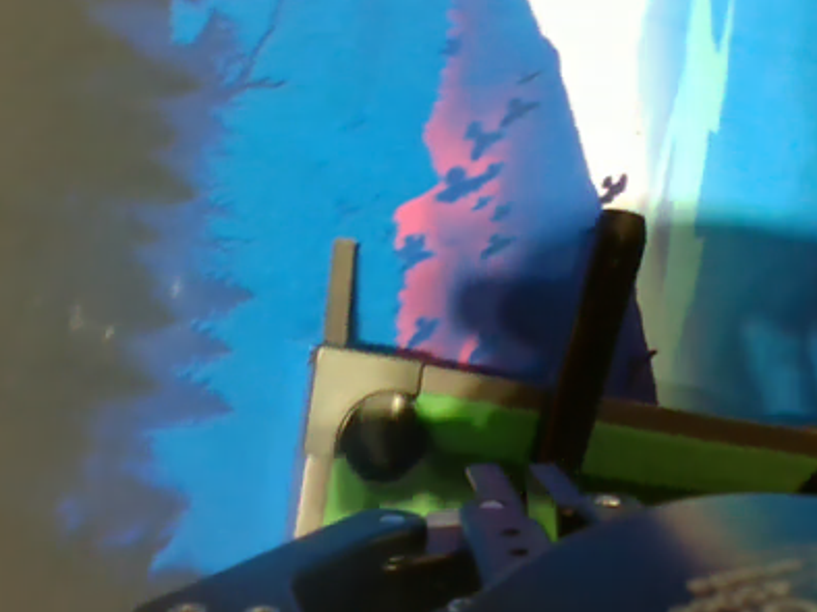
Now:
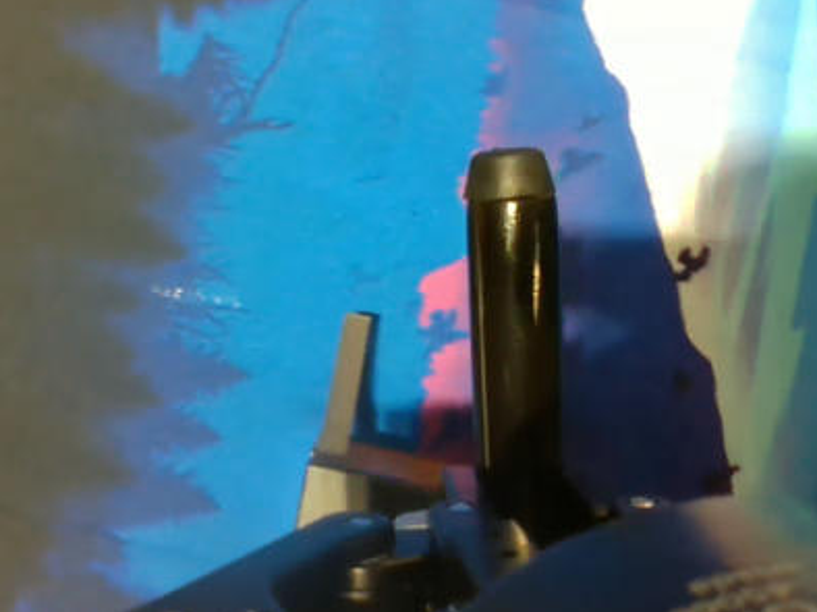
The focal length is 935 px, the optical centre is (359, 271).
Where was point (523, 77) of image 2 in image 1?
[473, 41]
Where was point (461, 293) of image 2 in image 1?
[428, 220]
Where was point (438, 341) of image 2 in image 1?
[411, 260]
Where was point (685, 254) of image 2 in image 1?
[607, 181]
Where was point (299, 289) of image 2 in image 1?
[295, 220]
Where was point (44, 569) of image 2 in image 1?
[87, 463]
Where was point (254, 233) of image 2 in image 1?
[255, 174]
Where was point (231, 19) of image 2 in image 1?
out of view
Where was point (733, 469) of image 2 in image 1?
[651, 353]
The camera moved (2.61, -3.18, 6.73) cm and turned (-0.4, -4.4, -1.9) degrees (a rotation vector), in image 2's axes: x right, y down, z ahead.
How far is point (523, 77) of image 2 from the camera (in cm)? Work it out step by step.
In image 1: (473, 41)
Lens distortion: small
With the camera's turn undone = (473, 41) rotated by (0.4, 4.4, 1.9) degrees = (555, 36)
Disparity in y = 36 − 77 = -41 px
Pixels from centre = 36 − 271 = -235 px
Depth = (focal length × move down − pixels from centre × move ahead) ÷ disparity = (935 × (-3.18) − (-235) × 6.73) ÷ (-41) = (-2973.3 − (-1581.55)) ÷ (-41) = -1391.75 ÷ (-41) = 33.9 cm
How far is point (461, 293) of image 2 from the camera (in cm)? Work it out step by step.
In image 1: (428, 220)
Lens distortion: small
With the camera's turn undone = (428, 220) rotated by (0.4, 4.4, 1.9) degrees = (503, 217)
Disparity in y = 217 − 293 = -76 px
Pixels from centre = 217 − 271 = -54 px
Depth = (focal length × move down − pixels from centre × move ahead) ÷ disparity = (935 × (-3.18) − (-54) × 6.73) ÷ (-76) = (-2973.3 − (-363.42)) ÷ (-76) = -2609.88 ÷ (-76) = 34.3 cm
